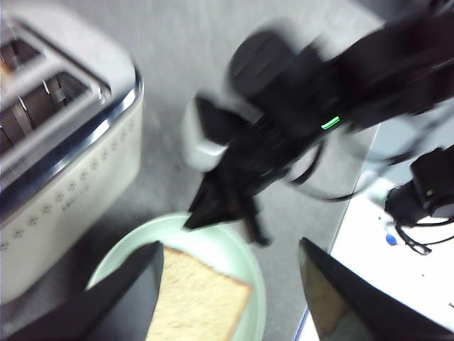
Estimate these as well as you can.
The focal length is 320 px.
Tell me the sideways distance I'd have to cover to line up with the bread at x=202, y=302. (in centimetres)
left by 3.2 centimetres
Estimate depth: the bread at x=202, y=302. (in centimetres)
33.3 centimetres
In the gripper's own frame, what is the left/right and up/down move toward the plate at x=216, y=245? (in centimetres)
left by 1.9 centimetres; down by 14.2 centimetres
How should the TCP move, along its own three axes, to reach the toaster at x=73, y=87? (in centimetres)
left by 14.9 centimetres; up by 3.9 centimetres; forward by 20.5 centimetres
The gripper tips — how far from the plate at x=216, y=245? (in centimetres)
26.0 centimetres
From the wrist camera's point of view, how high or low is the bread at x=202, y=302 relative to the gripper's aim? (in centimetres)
down by 17.2 centimetres
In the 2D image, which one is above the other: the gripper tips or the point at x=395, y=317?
the gripper tips
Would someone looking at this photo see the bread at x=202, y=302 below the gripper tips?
yes
